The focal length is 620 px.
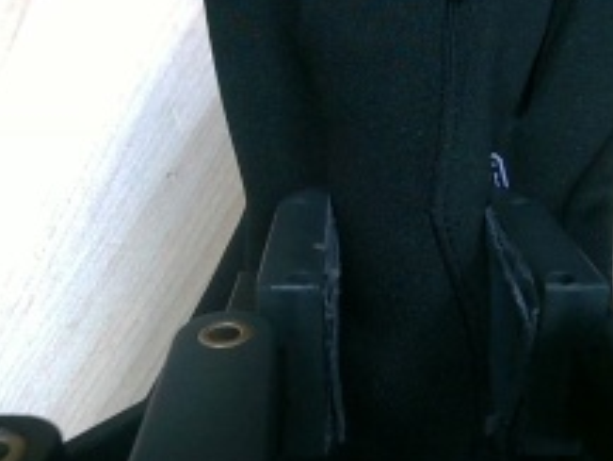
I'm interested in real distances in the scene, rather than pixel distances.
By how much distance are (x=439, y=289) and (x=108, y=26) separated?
0.508 feet

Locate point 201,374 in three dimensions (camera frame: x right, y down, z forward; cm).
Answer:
(-1.1, 1.5, 6.6)

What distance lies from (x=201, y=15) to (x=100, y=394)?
0.122 metres

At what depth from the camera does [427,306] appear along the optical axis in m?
0.096

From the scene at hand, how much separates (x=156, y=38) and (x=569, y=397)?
17.1 cm

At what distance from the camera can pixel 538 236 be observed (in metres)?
0.085

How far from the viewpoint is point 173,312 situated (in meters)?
0.182

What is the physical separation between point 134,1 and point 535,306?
176mm

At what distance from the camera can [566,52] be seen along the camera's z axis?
95 millimetres

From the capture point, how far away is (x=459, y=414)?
0.096 meters

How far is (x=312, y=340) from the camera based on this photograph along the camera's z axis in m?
0.079

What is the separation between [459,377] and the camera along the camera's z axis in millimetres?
96

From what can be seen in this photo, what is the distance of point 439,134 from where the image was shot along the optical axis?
0.093 meters

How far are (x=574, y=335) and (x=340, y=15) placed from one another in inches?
2.20

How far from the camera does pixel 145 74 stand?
0.654ft

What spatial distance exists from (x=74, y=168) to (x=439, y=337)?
5.34 inches

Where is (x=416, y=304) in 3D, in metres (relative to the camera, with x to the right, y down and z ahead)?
(0.018, 0.012, 0.096)

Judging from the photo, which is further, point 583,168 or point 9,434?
point 583,168

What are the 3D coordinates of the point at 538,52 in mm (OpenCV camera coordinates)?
(38, -29, 97)

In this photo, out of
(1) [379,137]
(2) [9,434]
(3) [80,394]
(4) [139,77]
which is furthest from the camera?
(4) [139,77]

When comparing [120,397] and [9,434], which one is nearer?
[9,434]

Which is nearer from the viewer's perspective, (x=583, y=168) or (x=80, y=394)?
(x=583, y=168)

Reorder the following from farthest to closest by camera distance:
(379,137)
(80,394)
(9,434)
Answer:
(80,394) → (379,137) → (9,434)
